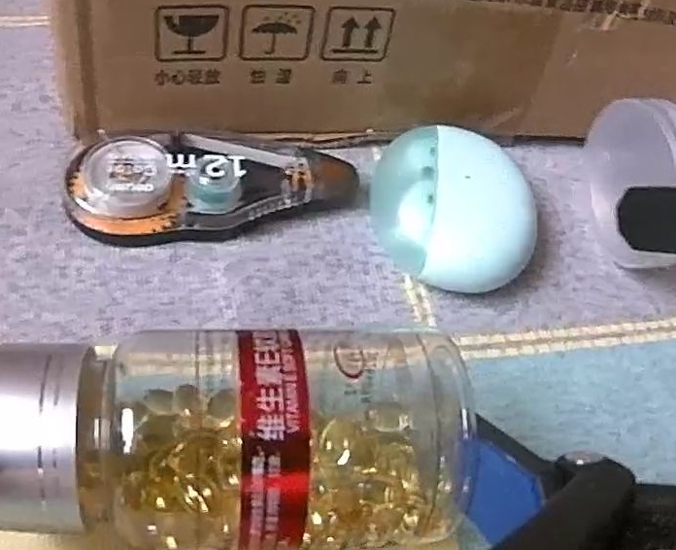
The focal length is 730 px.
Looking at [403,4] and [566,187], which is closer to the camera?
[403,4]

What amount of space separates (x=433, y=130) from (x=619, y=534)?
0.508ft

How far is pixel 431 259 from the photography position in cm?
19.7

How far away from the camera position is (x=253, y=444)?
0.394 ft

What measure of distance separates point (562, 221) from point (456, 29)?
2.94 inches

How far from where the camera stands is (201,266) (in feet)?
0.648

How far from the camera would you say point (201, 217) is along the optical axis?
0.201m

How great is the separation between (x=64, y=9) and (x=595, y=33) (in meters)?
0.164

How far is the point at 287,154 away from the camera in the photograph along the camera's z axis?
0.215 meters

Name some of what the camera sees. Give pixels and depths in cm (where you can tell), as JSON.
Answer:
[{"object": "tape roller", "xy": [195, 185], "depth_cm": 20.3}, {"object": "cardboard box", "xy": [389, 29], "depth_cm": 20.3}, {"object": "pill bottle", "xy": [224, 437], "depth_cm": 12.0}, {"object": "clear jar", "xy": [653, 166]}, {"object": "round blue-green case", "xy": [458, 214], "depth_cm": 20.0}]

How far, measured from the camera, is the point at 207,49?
0.196 m

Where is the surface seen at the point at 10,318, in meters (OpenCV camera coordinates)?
(-0.085, 0.012, 0.176)

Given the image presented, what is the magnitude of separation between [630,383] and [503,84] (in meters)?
0.103

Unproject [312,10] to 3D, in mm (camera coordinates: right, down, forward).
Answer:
(-6, -73, 192)

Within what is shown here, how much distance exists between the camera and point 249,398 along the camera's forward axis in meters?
0.123

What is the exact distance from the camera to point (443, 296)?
8.20 inches

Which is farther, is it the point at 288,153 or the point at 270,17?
the point at 288,153

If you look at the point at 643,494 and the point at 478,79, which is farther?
the point at 478,79
